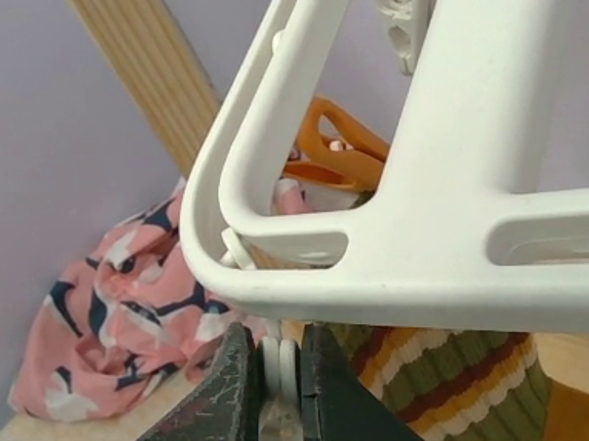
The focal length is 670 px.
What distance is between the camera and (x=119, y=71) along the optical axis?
16.29 inches

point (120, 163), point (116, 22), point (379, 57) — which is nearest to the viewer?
point (116, 22)

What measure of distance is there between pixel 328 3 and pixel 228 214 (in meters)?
0.07

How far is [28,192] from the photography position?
0.80 meters

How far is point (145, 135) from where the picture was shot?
0.89 meters

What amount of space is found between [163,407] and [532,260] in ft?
2.13

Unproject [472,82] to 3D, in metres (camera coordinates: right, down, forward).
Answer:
(0.033, -0.025, 0.122)

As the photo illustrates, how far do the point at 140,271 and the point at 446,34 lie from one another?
640mm

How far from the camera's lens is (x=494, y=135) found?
114mm

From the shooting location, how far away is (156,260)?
73.8 cm

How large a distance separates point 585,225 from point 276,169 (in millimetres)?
76

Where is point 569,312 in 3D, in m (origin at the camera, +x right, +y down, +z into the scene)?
(0.040, 0.013, 0.094)

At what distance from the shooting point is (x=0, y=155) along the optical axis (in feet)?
2.52

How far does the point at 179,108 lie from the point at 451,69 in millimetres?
334

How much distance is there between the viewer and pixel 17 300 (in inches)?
32.19

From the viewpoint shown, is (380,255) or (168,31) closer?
(380,255)

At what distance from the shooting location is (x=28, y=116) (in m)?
0.78

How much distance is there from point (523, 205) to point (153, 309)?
64.4 centimetres

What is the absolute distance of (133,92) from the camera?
0.42 metres

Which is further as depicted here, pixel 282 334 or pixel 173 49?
pixel 173 49

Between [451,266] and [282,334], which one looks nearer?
[451,266]

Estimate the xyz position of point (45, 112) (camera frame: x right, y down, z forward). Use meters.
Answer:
(-0.292, -0.126, 0.792)

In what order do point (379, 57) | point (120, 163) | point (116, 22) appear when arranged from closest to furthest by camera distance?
point (116, 22), point (379, 57), point (120, 163)
